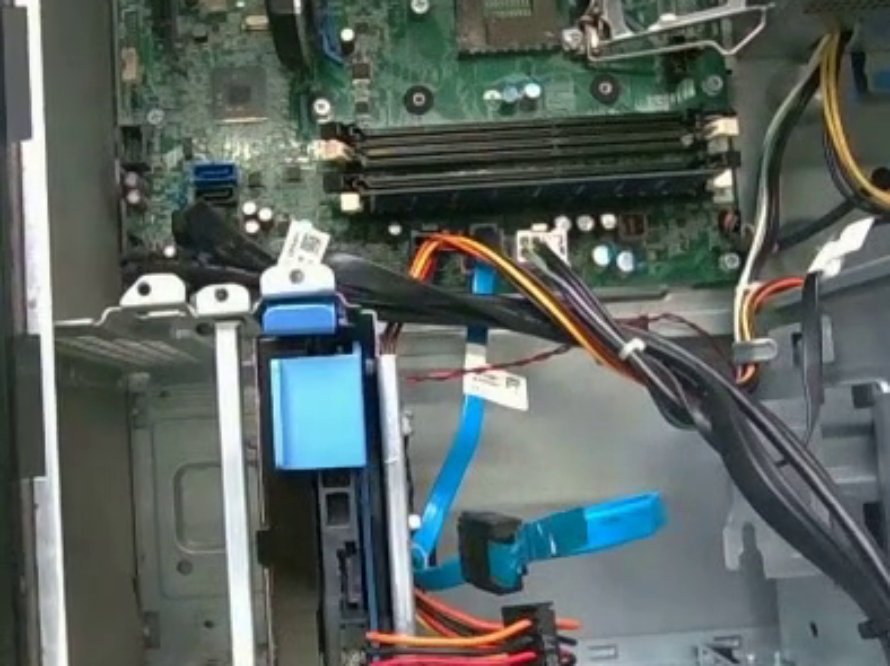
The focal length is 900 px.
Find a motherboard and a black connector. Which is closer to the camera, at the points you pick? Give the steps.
Motherboard: pixel (403, 30), depth ≈ 36.0 cm
Black connector: pixel (538, 640), depth ≈ 21.4 cm
Depths: 21.4 < 36.0
Closer: black connector
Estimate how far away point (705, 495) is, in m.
0.366
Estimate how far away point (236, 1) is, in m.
0.360
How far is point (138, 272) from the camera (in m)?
0.318
